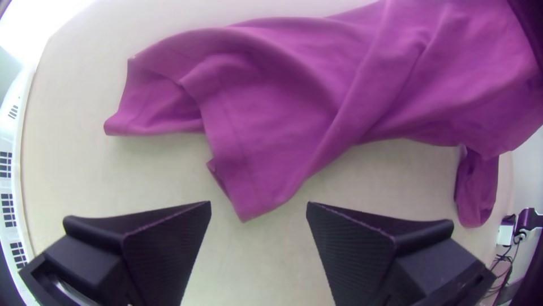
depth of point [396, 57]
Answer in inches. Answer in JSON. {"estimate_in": 4.6}
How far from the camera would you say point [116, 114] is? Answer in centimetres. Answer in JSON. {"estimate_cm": 12.4}
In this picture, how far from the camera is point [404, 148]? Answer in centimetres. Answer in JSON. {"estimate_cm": 14.6}
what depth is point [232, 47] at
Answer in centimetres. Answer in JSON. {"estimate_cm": 12.1}
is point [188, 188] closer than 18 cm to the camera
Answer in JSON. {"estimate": true}
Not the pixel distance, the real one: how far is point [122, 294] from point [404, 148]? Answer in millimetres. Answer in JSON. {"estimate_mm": 214}
